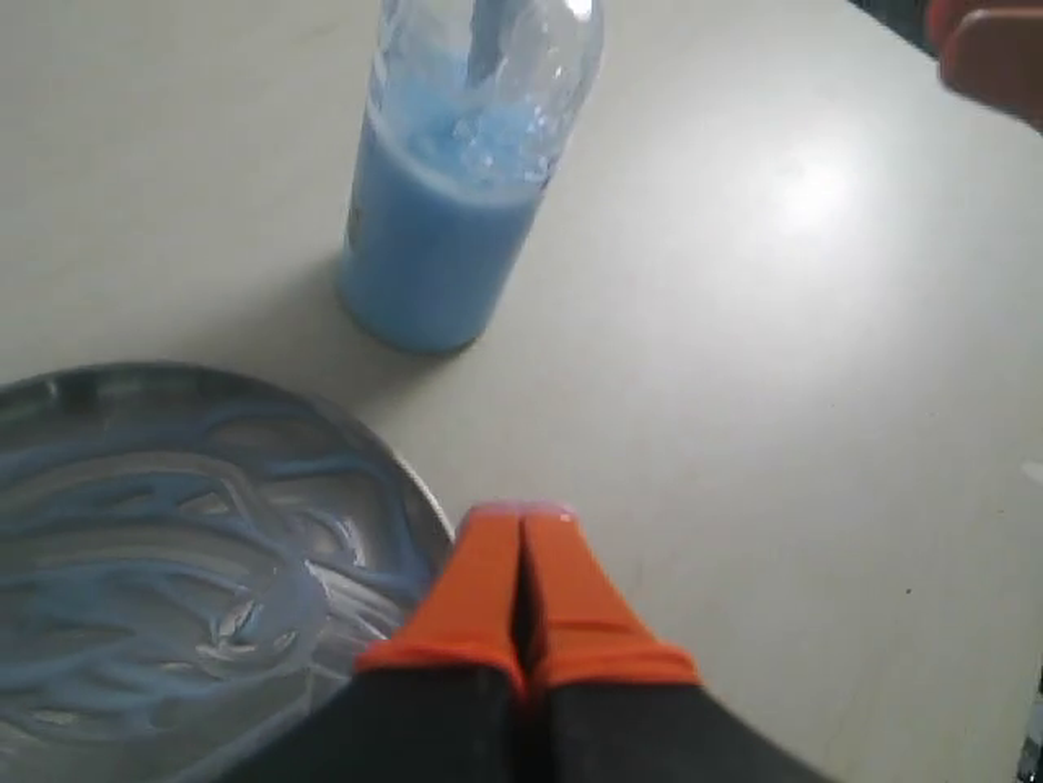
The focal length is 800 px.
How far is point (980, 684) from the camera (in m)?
0.405
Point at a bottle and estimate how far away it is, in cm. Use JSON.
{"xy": [455, 181], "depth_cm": 30.8}
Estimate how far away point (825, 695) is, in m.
0.380
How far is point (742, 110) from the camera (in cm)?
62.1
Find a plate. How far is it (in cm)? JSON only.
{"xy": [180, 557], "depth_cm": 33.4}
